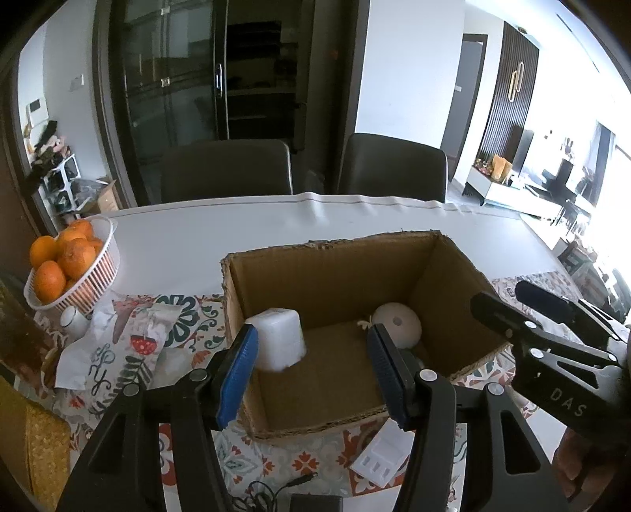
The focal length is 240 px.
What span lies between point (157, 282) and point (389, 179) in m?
0.711

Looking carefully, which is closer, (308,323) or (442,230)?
(308,323)

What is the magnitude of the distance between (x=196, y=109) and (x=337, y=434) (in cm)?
155.5

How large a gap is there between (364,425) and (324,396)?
0.061 m

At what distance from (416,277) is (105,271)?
19.68 inches

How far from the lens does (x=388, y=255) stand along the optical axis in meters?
0.243

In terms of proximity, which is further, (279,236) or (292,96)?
(292,96)

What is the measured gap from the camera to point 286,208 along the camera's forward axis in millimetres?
522

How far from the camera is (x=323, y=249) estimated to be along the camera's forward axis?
21.4 cm

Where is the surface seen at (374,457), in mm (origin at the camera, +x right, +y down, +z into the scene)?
(66, 201, 193)

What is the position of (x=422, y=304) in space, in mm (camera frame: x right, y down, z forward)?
(147, 49, 298)

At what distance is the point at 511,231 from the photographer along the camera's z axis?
0.564 meters

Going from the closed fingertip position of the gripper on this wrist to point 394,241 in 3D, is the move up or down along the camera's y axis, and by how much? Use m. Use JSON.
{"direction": "up", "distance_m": 0.061}

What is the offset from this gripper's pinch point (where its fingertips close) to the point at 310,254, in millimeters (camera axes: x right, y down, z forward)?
(-2, -46, 83)

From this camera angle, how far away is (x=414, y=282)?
0.296 metres

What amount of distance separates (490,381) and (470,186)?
9.002 feet

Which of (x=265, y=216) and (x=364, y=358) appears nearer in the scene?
(x=364, y=358)

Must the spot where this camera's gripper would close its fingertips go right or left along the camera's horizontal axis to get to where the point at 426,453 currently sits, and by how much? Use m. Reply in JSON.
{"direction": "right", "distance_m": 0.026}

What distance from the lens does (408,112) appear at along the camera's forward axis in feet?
3.656

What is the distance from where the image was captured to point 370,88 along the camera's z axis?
39.47 inches

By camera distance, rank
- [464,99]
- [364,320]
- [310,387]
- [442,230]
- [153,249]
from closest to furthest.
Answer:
[310,387] < [364,320] < [153,249] < [442,230] < [464,99]

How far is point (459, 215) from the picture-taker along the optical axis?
577 millimetres

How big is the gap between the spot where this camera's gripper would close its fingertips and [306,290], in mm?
119

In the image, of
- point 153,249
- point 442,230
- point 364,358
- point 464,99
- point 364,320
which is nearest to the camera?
point 364,358

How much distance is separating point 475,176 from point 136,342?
2937 millimetres

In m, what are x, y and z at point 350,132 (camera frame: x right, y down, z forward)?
(0.209, -0.756, 1.193)

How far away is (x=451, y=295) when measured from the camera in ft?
0.802
